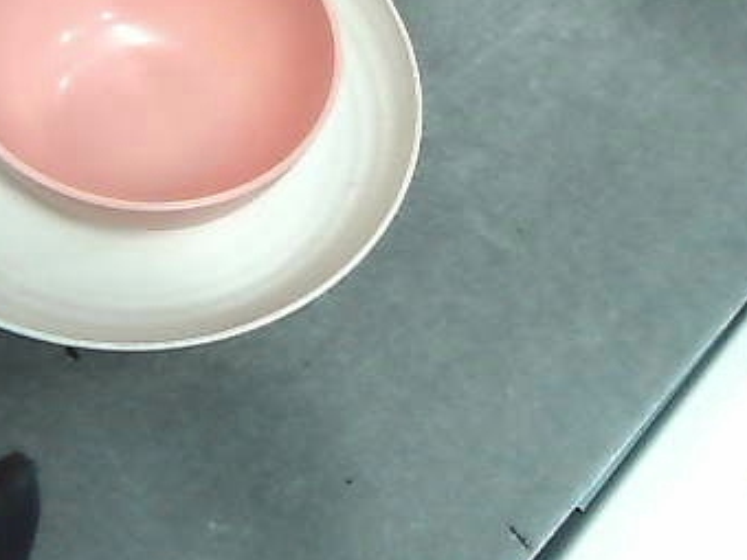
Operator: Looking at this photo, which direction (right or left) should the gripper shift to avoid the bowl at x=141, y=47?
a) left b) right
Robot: b
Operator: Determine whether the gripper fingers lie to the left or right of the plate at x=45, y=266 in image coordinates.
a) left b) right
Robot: b
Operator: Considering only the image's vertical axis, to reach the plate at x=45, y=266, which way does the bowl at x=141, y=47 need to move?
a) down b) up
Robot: a
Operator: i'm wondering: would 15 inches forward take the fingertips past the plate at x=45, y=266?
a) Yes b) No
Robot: a
